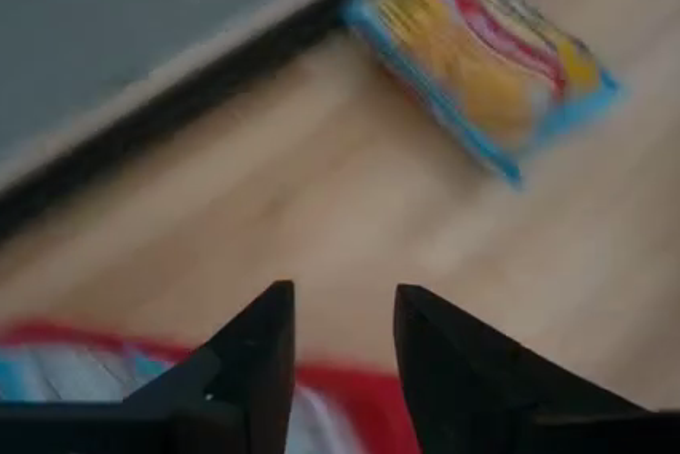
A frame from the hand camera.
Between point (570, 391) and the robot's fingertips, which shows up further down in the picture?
Point (570, 391).
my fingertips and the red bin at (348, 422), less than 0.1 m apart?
No.
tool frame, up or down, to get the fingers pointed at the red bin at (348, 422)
Down.
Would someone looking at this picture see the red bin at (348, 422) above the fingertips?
No.
